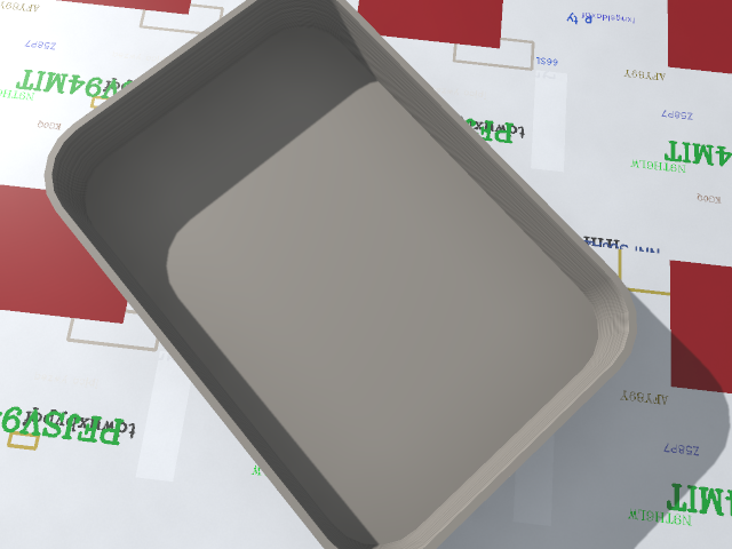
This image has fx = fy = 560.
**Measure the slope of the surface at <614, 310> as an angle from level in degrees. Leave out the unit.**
90

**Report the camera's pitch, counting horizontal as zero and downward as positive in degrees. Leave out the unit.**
77

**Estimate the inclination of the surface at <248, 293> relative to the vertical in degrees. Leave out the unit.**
90

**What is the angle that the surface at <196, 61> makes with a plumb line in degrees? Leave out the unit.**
0

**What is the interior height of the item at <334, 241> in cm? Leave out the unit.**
3.0

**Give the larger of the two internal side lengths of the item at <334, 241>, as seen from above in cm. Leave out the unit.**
22.6

